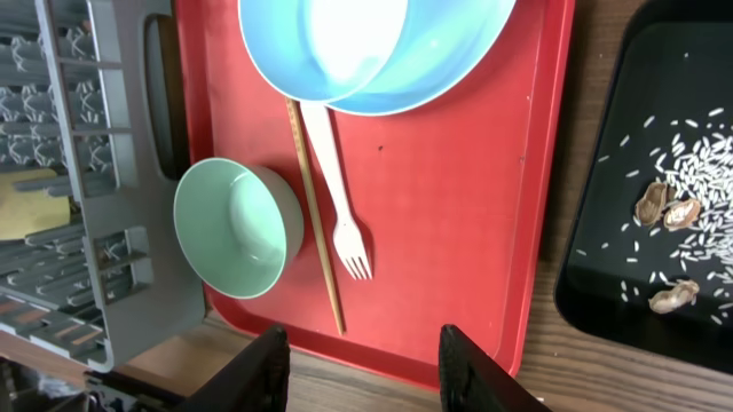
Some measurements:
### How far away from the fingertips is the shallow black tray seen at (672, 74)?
22.9 centimeters

